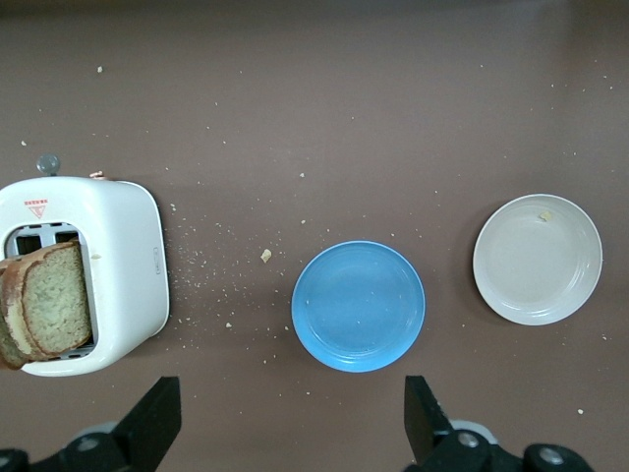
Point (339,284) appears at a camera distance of 57.4 cm.
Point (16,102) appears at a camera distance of 54.7 cm.
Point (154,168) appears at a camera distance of 56.0 cm.
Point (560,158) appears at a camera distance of 57.5 cm.
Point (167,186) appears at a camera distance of 56.2 cm.
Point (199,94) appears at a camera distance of 55.4 cm.
